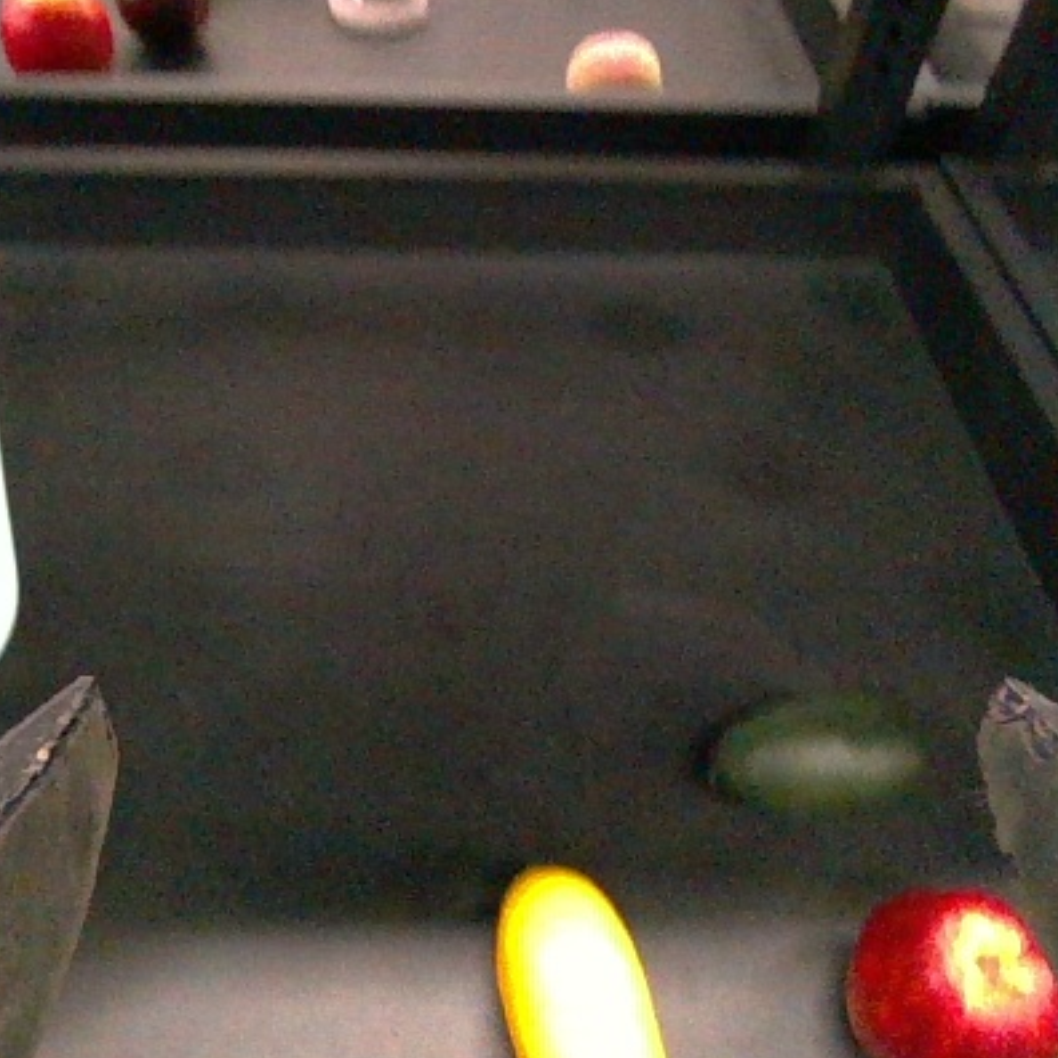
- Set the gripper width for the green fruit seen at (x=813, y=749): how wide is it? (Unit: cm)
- 5.4 cm
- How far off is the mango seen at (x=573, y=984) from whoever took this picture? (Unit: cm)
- 39.9 cm
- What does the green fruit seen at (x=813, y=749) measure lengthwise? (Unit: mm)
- 96 mm
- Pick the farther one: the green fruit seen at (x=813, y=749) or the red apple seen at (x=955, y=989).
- the green fruit
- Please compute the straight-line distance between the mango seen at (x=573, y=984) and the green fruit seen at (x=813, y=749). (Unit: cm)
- 15.2 cm
